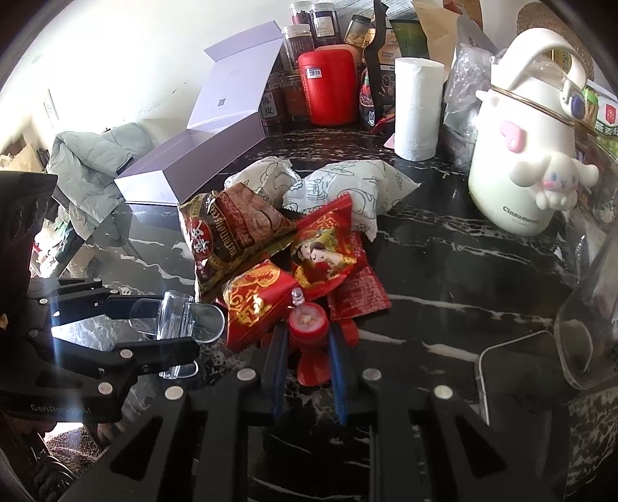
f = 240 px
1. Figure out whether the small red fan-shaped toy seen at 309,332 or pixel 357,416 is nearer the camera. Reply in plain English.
Of pixel 357,416 and the small red fan-shaped toy seen at 309,332, the camera is closer to pixel 357,416.
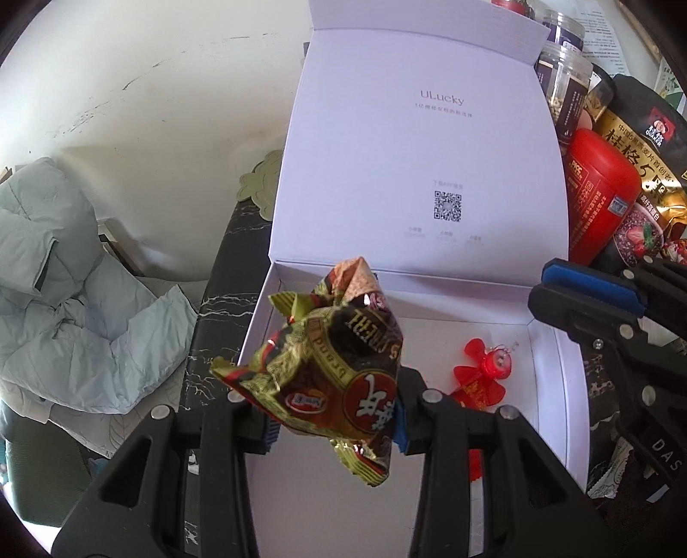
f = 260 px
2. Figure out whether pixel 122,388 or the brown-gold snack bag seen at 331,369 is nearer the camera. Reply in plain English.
Of the brown-gold snack bag seen at 331,369 and pixel 122,388, the camera is closer to the brown-gold snack bag seen at 331,369.
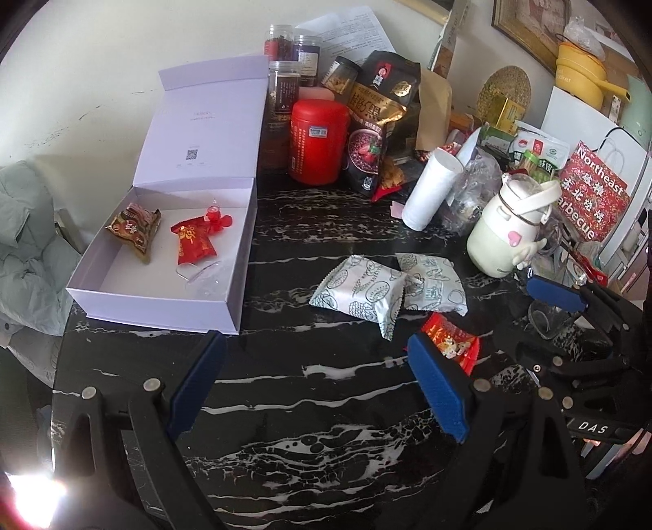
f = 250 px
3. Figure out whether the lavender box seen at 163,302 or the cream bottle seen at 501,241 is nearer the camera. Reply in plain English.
Of the cream bottle seen at 501,241 and the lavender box seen at 163,302, the camera is closer to the lavender box.
